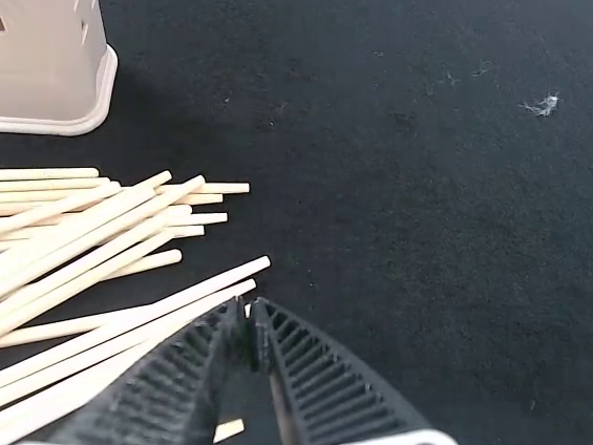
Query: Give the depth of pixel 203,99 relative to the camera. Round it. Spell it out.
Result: twenty-six centimetres
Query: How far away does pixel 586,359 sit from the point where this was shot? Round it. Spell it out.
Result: twenty-one centimetres
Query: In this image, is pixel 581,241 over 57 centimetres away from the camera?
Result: nope
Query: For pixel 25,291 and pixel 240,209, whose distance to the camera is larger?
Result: pixel 240,209
